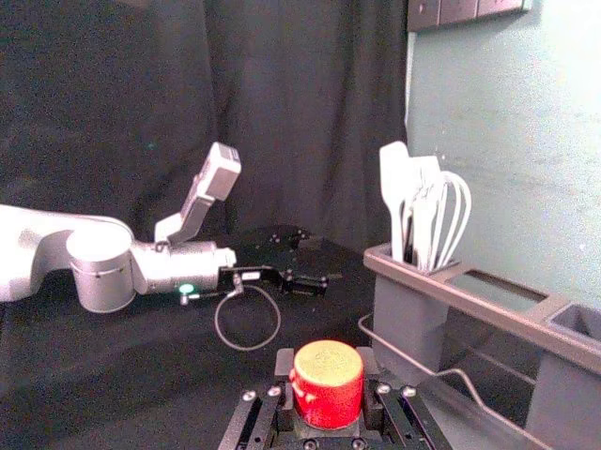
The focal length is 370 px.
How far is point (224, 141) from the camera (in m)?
0.83
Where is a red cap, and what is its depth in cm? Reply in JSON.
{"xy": [328, 383], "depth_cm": 11.0}
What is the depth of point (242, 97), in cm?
81.6
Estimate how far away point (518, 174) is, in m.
0.77
